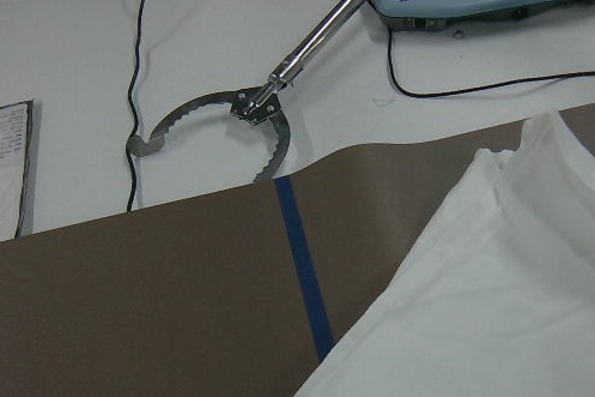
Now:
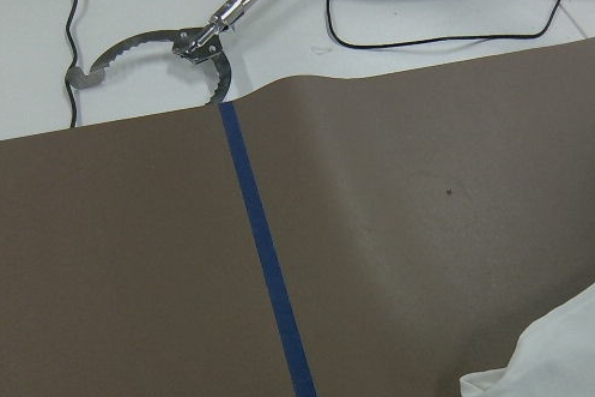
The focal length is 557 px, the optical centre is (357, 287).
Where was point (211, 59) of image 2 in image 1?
[269, 119]
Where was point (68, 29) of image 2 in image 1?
[130, 95]
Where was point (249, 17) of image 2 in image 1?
[308, 71]
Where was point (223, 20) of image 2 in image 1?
[281, 78]
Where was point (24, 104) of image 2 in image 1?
[86, 175]
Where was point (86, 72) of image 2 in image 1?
[146, 140]
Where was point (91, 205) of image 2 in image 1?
[141, 300]
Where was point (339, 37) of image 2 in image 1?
[401, 87]
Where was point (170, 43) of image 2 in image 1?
[228, 105]
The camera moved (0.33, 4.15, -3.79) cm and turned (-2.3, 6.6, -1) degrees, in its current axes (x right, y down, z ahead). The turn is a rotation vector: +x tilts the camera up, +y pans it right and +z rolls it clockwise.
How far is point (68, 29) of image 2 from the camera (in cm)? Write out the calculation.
Match in image 1: (130, 95)
Lens distortion: small
Without the rotation = (130, 95) rotated by (2.3, -6.6, 1) degrees = (51, 53)
Disparity in y = 53 - 29 = 24 px
Pixels from centre = 53 - 287 = -234 px
Depth = (focal length * move down - pixels from centre * move ahead) / disparity = (557 * 4.15 - (-234) * (-3.79)) / 24 = (2311.55 - 886.86) / 24 = 1424.69 / 24 = 59.4 cm
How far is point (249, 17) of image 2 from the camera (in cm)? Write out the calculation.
Match in image 1: (308, 71)
Lens distortion: small
Without the rotation = (308, 71) rotated by (2.3, -6.6, 1) degrees = (245, 40)
Disparity in y = 40 - 17 = 23 px
Pixels from centre = 40 - 287 = -247 px
Depth = (focal length * move down - pixels from centre * move ahead) / disparity = (557 * 4.15 - (-247) * (-3.79)) / 23 = (2311.55 - 936.13) / 23 = 1375.42 / 23 = 59.8 cm
